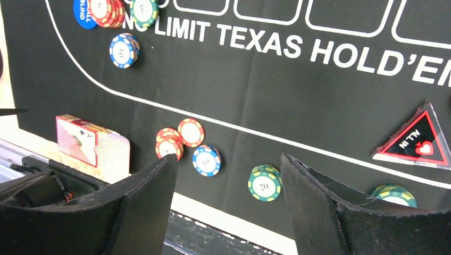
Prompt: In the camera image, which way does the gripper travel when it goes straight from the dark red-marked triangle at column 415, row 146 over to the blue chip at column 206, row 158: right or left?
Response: left

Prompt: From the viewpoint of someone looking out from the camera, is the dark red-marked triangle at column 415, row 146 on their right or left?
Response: right

